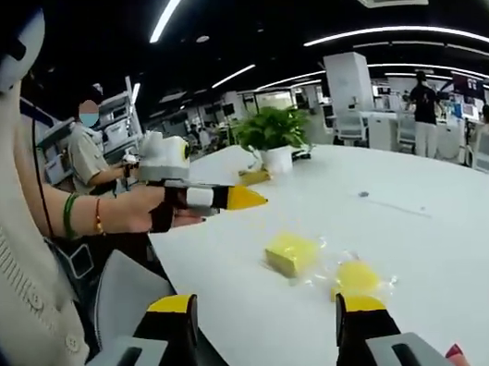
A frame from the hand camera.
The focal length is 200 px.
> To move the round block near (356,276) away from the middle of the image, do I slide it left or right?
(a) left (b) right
b
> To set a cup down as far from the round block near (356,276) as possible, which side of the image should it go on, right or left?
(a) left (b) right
a
